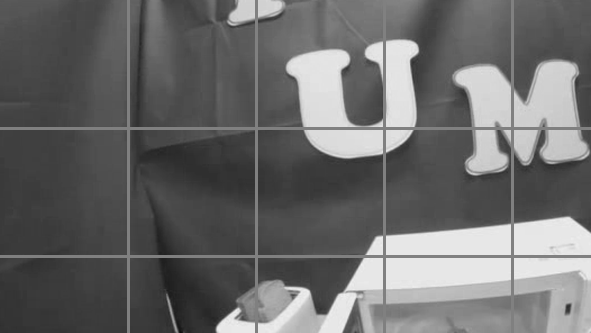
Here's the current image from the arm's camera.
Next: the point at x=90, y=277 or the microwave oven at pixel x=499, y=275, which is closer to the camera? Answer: microwave oven at pixel x=499, y=275
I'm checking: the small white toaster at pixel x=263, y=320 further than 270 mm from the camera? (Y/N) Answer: Y
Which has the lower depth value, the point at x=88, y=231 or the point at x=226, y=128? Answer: point at x=88, y=231
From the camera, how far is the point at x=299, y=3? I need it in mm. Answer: 959
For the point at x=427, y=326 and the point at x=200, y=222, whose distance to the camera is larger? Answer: point at x=200, y=222
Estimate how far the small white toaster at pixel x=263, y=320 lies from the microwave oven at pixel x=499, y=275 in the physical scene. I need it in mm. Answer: 434
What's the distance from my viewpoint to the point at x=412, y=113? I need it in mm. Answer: 862
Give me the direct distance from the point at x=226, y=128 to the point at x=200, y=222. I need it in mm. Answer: 300
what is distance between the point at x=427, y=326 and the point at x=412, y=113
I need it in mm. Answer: 581
